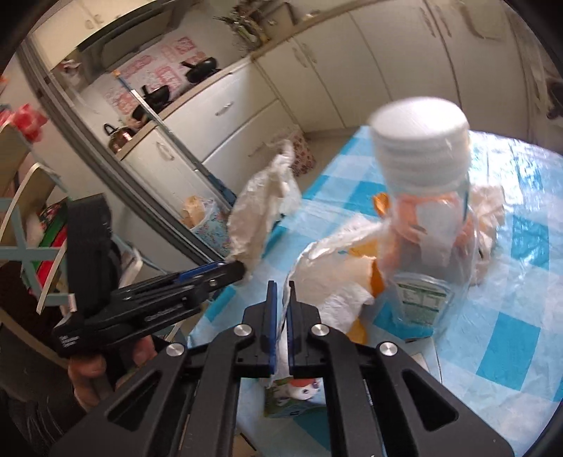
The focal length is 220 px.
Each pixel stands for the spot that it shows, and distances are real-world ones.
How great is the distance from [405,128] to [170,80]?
1.844m

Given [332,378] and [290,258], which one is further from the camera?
[290,258]

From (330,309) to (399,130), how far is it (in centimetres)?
11.2

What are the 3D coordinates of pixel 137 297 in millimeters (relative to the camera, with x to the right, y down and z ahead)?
(-98, 42, 120)

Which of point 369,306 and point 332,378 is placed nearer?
point 332,378

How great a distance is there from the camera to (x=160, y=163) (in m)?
0.928

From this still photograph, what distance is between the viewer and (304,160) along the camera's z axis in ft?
3.936

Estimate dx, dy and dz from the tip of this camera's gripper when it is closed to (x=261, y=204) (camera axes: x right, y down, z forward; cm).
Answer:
(-2.0, -6.5, 6.4)

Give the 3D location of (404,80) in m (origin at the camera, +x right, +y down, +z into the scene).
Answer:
(0.561, -0.710, 0.678)

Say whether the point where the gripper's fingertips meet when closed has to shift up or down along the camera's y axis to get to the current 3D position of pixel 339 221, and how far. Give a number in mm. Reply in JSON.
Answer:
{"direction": "up", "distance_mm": 55}

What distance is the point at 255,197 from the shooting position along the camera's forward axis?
0.647 ft

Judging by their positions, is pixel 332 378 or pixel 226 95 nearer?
pixel 332 378

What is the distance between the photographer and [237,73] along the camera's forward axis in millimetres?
1039

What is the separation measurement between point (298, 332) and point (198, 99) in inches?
50.04

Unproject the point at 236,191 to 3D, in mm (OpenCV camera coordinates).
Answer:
(-273, -266, 1280)

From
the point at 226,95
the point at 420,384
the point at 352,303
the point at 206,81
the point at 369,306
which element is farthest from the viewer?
the point at 226,95

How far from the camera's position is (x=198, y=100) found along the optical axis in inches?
37.96

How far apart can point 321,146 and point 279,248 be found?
124.6cm

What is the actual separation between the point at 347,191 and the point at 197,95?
111.5cm

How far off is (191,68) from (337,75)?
91.2 cm

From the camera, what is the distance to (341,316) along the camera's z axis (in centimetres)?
13.1

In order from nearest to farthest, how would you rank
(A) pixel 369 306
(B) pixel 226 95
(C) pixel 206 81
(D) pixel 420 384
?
(D) pixel 420 384
(A) pixel 369 306
(C) pixel 206 81
(B) pixel 226 95

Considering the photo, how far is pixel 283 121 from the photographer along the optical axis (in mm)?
1344

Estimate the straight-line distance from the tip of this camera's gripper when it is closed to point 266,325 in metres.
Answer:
0.041

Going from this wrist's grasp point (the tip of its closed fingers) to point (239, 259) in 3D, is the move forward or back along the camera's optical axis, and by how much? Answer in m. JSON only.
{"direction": "forward", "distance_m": 0.080}

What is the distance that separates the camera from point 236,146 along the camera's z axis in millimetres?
1190

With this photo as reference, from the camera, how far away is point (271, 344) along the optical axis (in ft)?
0.255
